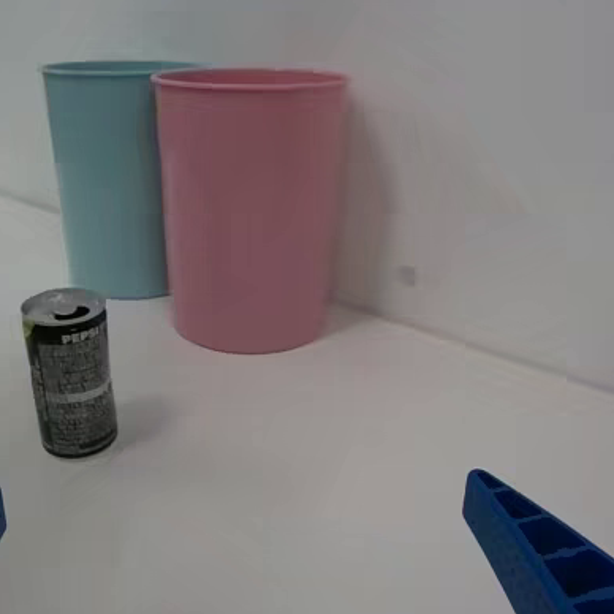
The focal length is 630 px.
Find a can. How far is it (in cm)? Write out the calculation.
Pixel: (70, 375)
Opposite edges: (61, 289), (77, 457)
Size in the image = sqrt((77 - 61)**2 + (457 - 289)**2) = 169 px
Actual size ~ 11.1 cm
Depth = focal length * actual size / size in the image = 630 * 11.1 / 169 = 41.4 cm
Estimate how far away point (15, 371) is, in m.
0.518
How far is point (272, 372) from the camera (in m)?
0.516
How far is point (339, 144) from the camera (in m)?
0.509
